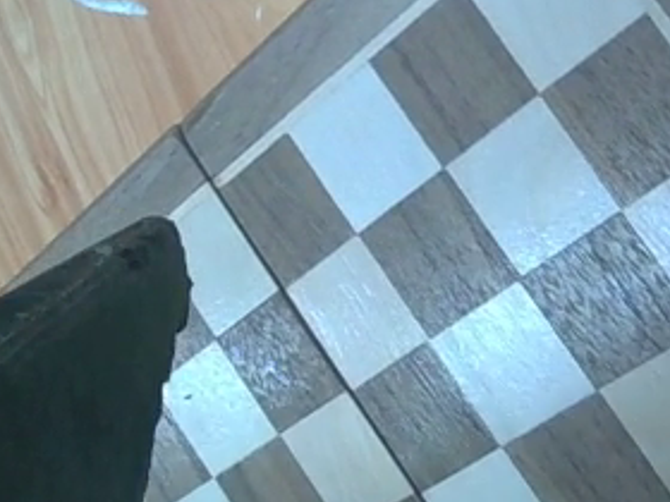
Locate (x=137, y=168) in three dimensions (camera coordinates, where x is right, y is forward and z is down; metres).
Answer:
(-0.052, 0.286, -0.023)

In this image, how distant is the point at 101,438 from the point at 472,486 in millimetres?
149

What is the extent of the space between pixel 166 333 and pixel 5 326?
41 mm

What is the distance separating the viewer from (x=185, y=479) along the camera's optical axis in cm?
30.9

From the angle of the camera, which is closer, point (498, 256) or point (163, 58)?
point (498, 256)

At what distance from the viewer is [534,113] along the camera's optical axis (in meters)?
0.220

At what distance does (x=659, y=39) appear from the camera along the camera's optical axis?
0.201 meters

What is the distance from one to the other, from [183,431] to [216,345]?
3.2 centimetres

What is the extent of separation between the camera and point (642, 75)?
20.5 centimetres

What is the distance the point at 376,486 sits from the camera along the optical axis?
0.894 feet

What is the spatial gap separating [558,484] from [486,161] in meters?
0.078

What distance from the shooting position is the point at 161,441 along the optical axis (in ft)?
1.016

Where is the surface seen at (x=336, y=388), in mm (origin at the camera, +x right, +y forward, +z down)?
(1, 270, 34)

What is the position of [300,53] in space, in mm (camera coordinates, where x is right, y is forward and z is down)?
(-8, 247, -48)

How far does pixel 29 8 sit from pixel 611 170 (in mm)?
198

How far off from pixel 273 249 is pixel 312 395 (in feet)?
0.130

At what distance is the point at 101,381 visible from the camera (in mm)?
124

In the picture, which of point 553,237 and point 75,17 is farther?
point 75,17

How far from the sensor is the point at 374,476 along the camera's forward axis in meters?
0.272

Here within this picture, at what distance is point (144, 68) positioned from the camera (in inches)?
12.13
